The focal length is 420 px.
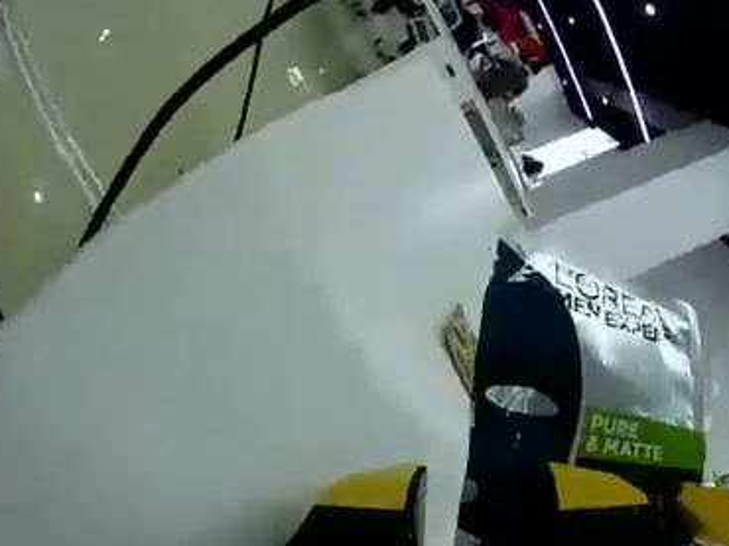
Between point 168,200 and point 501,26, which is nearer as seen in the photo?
point 168,200

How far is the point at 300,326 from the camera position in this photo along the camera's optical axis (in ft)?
0.461

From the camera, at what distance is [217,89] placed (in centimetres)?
137.9

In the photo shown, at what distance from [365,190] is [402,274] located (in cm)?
5.3

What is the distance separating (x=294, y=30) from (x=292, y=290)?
2.464 m

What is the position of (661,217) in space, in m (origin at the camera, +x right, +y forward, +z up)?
(2.037, 2.349, 0.405)

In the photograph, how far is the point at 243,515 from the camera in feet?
0.283

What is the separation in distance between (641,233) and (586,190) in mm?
516

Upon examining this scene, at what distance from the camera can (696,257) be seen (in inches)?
117.73

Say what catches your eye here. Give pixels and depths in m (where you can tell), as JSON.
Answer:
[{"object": "sachet", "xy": [588, 428]}, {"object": "tabletop", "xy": [205, 369], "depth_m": 0.099}, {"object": "small gold packet", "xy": [460, 347], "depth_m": 0.265}]

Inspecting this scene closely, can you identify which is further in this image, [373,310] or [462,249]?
[462,249]

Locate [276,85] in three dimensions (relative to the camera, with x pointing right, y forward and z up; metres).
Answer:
(-0.446, 1.760, 0.840)

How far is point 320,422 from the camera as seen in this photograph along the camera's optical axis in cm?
12.7

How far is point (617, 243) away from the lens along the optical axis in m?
2.528

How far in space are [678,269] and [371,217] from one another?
3981 mm

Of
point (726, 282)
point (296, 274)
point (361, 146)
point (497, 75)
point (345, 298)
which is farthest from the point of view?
point (497, 75)

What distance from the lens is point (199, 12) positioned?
4.490 ft

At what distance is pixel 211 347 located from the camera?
0.341ft
